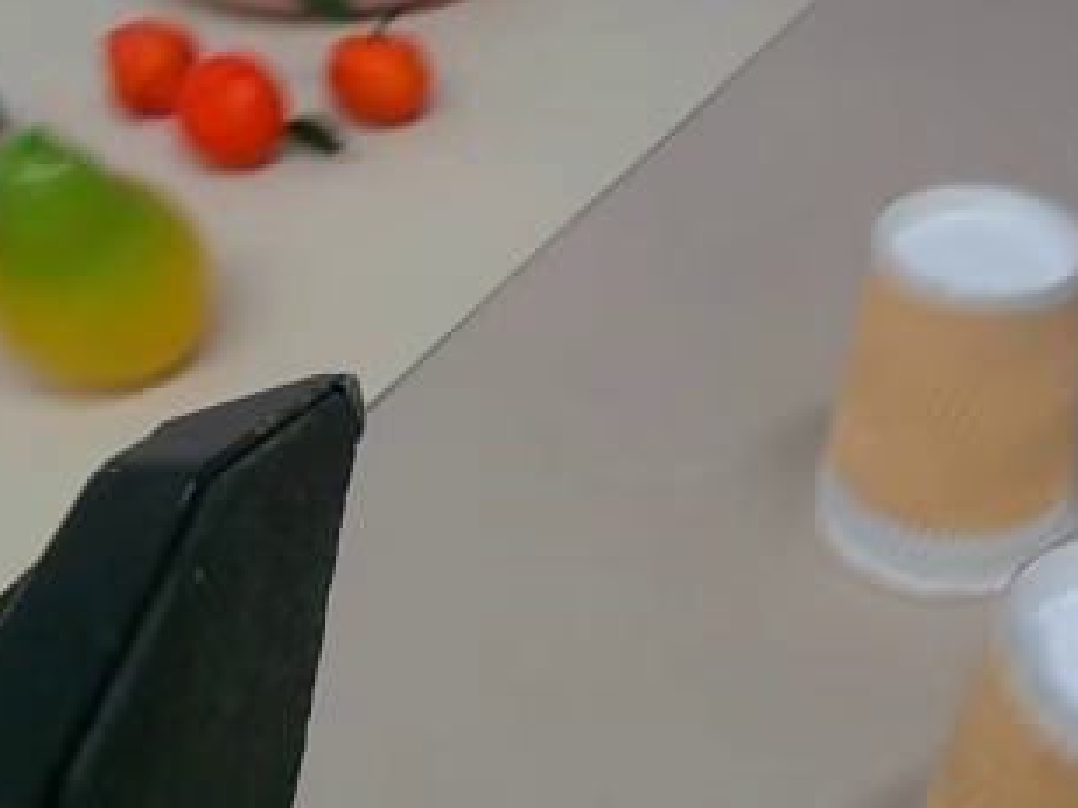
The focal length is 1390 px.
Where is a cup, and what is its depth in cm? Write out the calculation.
Pixel: (950, 473)
Endpoints: (938, 592), (975, 188)
Apparent size = √((975 − 938)² + (592 − 188)²) = 406 px
Physical size ≈ 10.2 cm
Distance = focal length × physical size / apparent size = 1390 × 10.2 / 406 = 34.9 cm
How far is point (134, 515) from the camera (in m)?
0.073
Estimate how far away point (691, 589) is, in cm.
35.3
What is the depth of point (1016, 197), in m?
0.345
